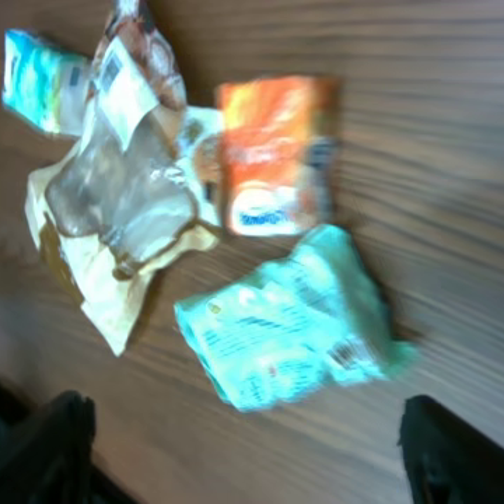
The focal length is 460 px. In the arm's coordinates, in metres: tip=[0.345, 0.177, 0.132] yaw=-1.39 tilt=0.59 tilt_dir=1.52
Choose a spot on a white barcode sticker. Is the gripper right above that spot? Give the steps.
White barcode sticker: pixel (129, 100)
Where the gripper would land: (429, 251)
Error right in the picture ≈ -0.160 m
Error up in the picture ≈ 0.066 m
Picture right, in the arm's axes = (cos(yaw), sin(yaw)) = (cos(-1.39), sin(-1.39)) = (0.180, -0.984)
Picture up, in the arm's axes = (-sin(yaw), cos(yaw)) = (0.984, 0.180)
Move = error right × picture right + error up × picture up = -0.160 × (0.180, -0.984) + 0.066 × (0.984, 0.180) = (0.036, 0.169) m
Target = tip + move = (0.345, 0.177) + (0.036, 0.169) = (0.381, 0.346) m
Length of the move = √(0.036² + 0.169²) = 0.173 m
Lined up (within 0.02 m)? 0.173 ≥ 0.02, so no
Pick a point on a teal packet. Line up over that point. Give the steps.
Teal packet: pixel (284, 333)
Where the gripper would land: (429, 251)
Error right in the picture ≈ -0.062 m
Error up in the picture ≈ -0.050 m
Picture right, in the arm's axes = (cos(yaw), sin(yaw)) = (cos(-1.39), sin(-1.39)) = (0.180, -0.984)
Picture up, in the arm's axes = (-sin(yaw), cos(yaw)) = (0.984, 0.180)
Move = error right × picture right + error up × picture up = -0.062 × (0.180, -0.984) + (-0.050) × (0.984, 0.180) = (-0.060, 0.052) m
Target = tip + move = (0.345, 0.177) + (-0.060, 0.052) = (0.285, 0.229) m
Length of the move = √((-0.060)² + 0.052²) = 0.079 m
Lined up already (within 0.02 m)? 0.079 ≥ 0.02, so no
